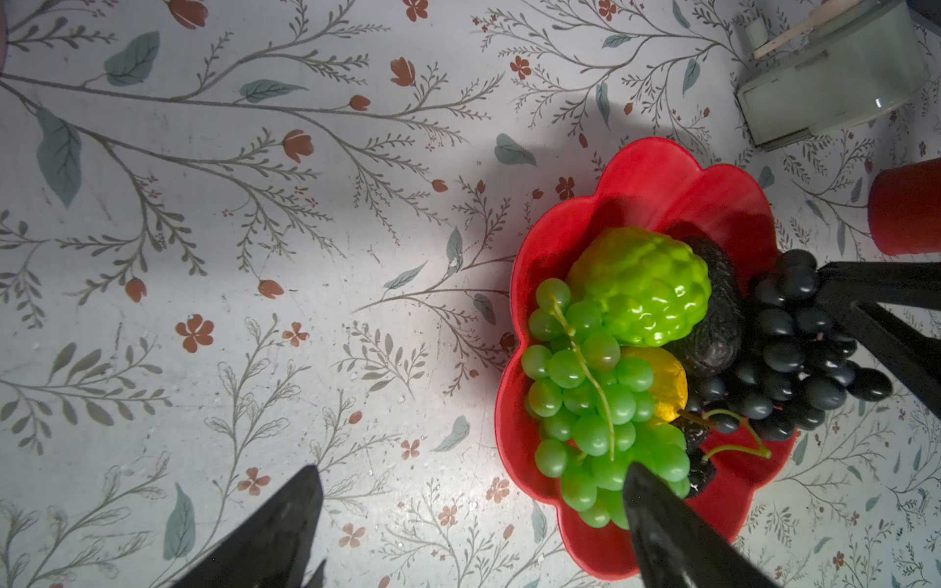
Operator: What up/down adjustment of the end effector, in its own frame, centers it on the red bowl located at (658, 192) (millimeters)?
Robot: It's 45 millimeters up.
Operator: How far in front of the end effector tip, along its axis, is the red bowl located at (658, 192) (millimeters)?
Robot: The red bowl located at (658, 192): 165 millimeters.
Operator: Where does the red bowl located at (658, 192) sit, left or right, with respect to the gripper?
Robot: Right, I think.
